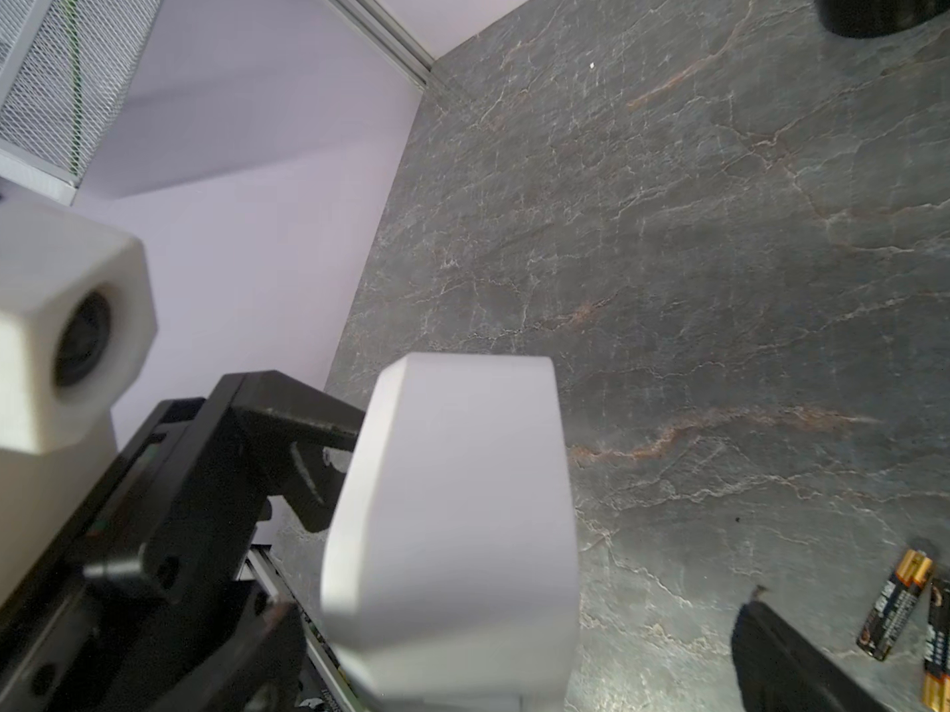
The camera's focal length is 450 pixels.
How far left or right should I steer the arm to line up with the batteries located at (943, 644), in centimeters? 16.2 cm to the right
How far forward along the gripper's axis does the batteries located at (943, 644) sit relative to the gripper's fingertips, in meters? Approx. 0.048 m
